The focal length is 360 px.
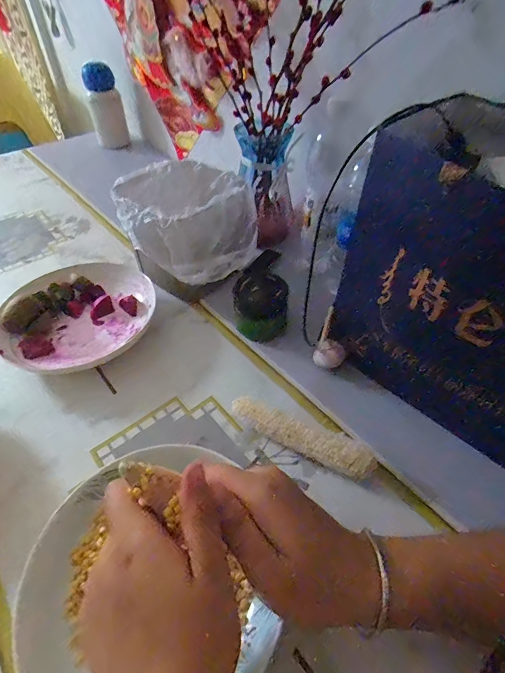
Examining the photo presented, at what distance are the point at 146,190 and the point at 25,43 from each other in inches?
53.20

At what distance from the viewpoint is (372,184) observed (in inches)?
16.86

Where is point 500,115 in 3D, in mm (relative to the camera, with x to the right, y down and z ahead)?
(257, -229, 375)

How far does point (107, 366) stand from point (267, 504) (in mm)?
318

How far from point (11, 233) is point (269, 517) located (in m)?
0.729

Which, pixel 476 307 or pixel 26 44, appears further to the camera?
pixel 26 44

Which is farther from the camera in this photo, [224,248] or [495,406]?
[224,248]

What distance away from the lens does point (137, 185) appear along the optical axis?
52.4cm

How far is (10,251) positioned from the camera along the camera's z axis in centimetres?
64.7

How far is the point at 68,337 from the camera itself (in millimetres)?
488

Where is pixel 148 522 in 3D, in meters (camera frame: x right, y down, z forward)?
(-0.059, 0.105, 0.205)

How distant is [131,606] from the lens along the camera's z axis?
0.598ft

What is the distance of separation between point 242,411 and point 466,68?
1.387 ft

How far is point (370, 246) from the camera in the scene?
364mm

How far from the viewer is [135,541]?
0.649ft

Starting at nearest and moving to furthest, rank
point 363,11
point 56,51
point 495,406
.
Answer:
point 495,406 < point 363,11 < point 56,51

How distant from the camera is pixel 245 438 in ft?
1.299

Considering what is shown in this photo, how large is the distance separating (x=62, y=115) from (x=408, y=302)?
5.104ft

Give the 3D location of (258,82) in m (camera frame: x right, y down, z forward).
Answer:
(0.009, -0.389, 0.555)

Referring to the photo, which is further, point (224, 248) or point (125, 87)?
point (125, 87)

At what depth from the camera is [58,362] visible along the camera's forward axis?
1.486ft

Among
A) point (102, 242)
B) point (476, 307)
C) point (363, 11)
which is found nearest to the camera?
point (476, 307)

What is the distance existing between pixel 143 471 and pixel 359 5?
562 mm
